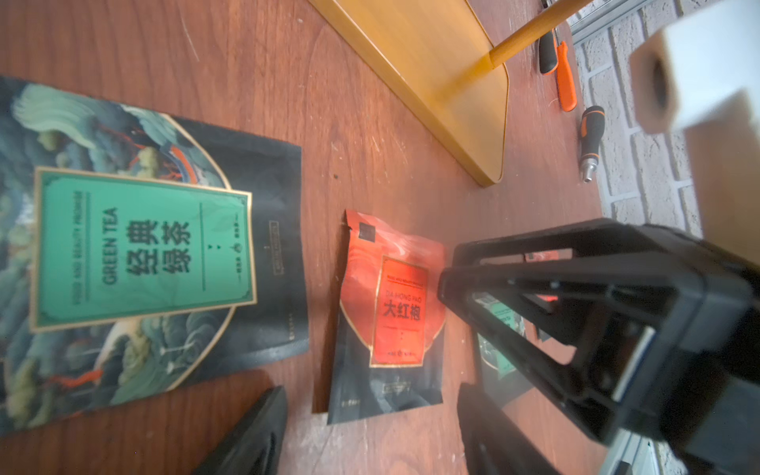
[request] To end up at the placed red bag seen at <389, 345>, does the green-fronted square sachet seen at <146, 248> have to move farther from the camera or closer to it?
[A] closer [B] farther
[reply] B
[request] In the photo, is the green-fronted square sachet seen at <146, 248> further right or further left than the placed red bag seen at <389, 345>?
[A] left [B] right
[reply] A
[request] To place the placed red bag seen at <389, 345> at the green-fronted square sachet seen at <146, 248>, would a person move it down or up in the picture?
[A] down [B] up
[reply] B
